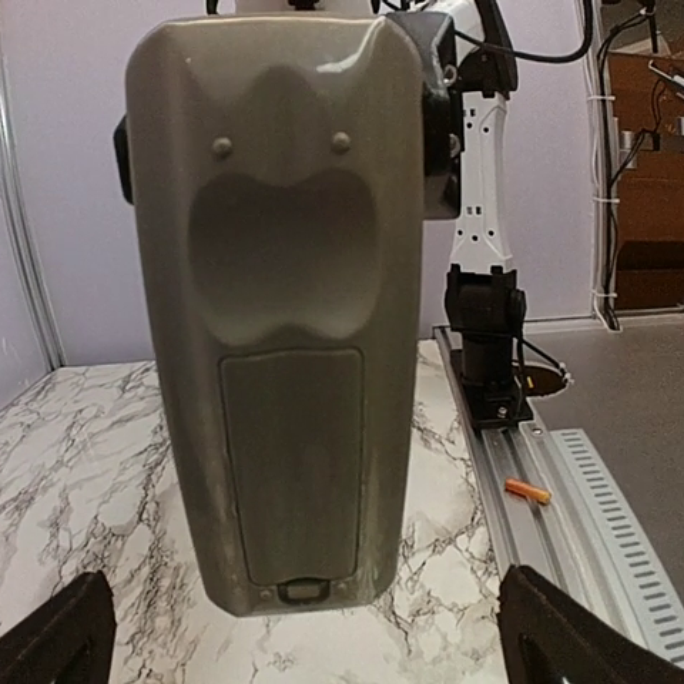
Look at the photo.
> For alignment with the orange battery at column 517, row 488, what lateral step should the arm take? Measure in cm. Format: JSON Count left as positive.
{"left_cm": -18.4}
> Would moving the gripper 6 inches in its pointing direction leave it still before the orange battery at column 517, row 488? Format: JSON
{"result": true}
